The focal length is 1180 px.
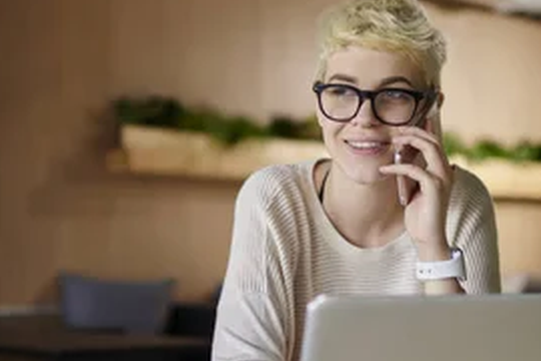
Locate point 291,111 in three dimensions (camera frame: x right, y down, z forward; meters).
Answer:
(0.13, -0.42, 7.21)

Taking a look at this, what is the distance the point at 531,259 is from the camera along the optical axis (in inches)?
341

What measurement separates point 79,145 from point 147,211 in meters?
0.57

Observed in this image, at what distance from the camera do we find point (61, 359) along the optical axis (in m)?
3.92

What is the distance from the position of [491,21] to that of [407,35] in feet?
22.2

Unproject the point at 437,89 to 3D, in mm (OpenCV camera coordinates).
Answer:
(296, -162, 2079)

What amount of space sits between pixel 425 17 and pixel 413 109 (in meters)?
0.18

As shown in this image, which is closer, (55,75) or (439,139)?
(439,139)

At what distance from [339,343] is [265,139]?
5.54m

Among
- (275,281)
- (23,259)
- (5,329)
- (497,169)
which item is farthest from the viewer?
(497,169)

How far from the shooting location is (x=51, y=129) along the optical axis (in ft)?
20.2

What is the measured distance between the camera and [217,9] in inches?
271

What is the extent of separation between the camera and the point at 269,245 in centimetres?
198

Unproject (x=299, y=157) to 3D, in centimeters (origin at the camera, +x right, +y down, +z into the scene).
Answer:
(17, -14, 693)

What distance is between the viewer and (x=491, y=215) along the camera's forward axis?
84.5 inches

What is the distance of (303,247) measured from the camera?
79.9 inches

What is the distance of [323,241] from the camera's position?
2.05m

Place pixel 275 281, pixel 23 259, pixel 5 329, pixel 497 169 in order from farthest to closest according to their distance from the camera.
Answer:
pixel 497 169
pixel 23 259
pixel 5 329
pixel 275 281

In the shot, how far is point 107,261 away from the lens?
20.8 feet

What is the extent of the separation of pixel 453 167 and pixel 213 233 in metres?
4.87

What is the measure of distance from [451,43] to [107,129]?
2913 mm

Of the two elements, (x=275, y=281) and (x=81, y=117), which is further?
(x=81, y=117)

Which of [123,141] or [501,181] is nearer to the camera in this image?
[123,141]
